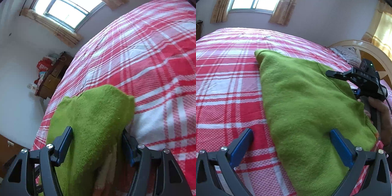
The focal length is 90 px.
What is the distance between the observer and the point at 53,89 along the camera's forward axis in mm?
1548

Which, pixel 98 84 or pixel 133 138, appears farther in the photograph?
pixel 98 84

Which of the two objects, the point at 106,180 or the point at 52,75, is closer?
the point at 106,180

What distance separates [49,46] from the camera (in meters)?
1.80

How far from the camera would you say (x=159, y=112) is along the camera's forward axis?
82 millimetres

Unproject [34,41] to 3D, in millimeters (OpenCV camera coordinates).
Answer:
(-1610, -1532, 1659)

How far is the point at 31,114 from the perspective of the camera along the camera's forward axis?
1570mm

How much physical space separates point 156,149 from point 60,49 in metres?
2.39

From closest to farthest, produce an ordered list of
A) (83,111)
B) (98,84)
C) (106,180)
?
1. (106,180)
2. (83,111)
3. (98,84)

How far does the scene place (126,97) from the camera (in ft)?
0.33

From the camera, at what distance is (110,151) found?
0.267 ft

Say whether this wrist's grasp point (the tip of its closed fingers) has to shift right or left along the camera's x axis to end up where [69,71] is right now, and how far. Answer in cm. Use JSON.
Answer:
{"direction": "left", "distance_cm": 19.4}

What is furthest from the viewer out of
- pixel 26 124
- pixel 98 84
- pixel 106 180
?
pixel 26 124

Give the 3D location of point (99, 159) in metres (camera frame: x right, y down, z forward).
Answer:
(0.002, 0.059, 0.076)

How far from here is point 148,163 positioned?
0.154ft

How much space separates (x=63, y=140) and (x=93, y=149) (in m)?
0.03

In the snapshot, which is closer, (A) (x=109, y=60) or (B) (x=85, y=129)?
(B) (x=85, y=129)

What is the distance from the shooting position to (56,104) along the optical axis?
16.11 inches

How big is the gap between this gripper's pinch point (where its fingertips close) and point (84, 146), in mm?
43

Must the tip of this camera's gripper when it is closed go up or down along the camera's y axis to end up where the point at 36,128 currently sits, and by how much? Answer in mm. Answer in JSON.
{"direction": "down", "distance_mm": 591}

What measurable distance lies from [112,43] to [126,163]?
34.9cm

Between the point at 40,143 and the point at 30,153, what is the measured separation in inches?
14.54

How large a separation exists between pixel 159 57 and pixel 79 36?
6.184ft

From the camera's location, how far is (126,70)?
0.517 ft

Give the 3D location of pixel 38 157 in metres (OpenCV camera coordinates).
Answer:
(-0.052, 0.051, 0.056)

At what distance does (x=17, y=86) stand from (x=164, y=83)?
2.28m

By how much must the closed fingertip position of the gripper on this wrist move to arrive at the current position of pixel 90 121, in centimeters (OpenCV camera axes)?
(-0.4, -1.8, -2.8)
